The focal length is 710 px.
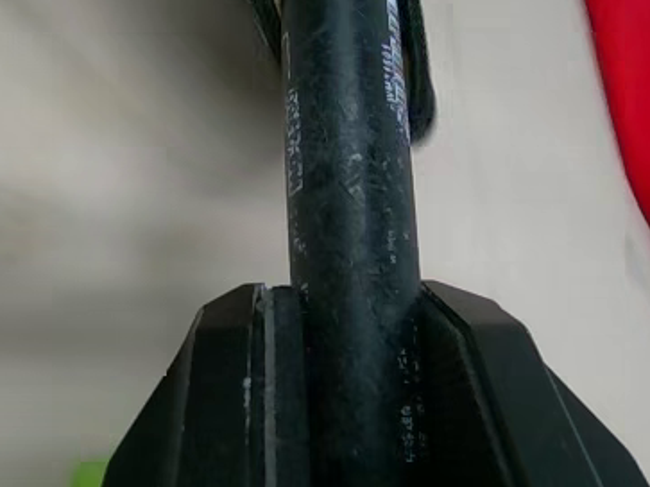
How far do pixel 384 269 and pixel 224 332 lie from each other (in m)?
0.02

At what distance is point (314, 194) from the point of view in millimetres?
93

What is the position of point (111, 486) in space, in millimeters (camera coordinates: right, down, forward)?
(-19, 21, 61)

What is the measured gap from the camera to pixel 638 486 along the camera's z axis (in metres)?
0.06

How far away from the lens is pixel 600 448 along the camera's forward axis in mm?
65

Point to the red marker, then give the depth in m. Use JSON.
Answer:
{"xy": [344, 160], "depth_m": 0.093}

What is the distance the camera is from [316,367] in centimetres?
8.3

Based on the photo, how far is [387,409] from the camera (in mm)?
80

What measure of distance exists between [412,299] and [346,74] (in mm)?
33

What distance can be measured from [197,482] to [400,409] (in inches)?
1.14

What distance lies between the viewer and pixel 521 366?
0.230 feet

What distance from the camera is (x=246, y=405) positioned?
0.07m

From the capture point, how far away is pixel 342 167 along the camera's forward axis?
0.09m

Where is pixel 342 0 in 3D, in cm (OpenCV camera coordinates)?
(0.2, -3.5, 10.1)

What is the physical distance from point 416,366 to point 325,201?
0.02m
